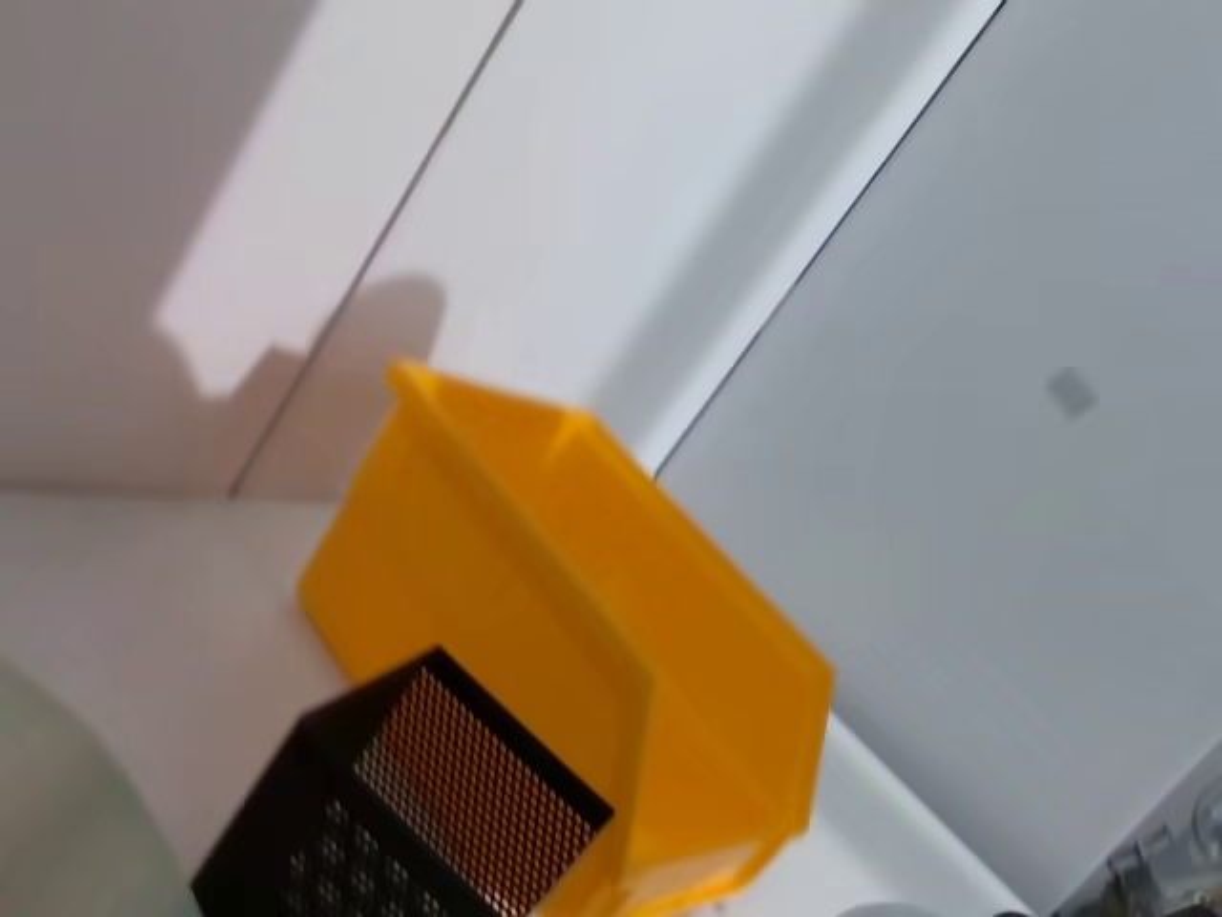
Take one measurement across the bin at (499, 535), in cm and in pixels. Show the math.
True span ≈ 23.6 cm
Edge pixels: (369, 457), (760, 868)
Span in pixels = √((760 - 369)² + (868 - 457)²) = 567 px
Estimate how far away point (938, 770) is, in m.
0.794
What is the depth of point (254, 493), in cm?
57.1
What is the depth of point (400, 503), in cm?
47.4
